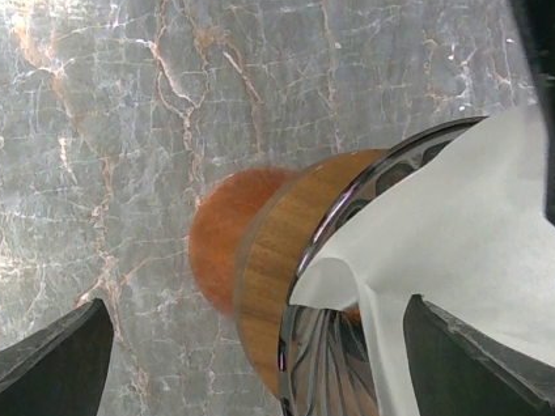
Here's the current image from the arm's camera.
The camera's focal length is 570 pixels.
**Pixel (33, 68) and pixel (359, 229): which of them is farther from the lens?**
pixel (33, 68)

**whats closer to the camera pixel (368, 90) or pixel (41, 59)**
pixel (41, 59)

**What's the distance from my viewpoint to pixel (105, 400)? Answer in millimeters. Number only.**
306

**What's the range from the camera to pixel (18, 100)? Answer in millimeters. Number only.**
285

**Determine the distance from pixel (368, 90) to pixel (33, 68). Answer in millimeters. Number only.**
184

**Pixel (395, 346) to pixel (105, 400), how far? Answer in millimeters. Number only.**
217

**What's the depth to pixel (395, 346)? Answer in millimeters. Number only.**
145

